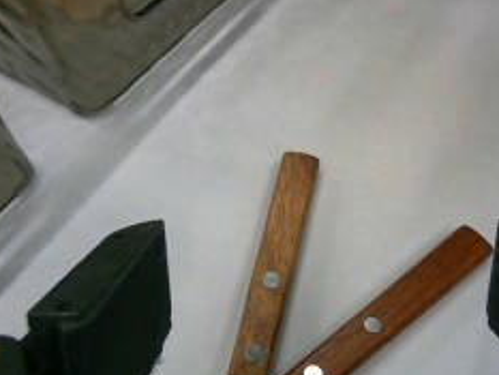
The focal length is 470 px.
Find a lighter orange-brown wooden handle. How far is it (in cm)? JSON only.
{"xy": [461, 251], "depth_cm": 17.8}
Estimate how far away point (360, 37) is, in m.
0.254
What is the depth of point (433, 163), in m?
0.212
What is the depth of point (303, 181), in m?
0.190
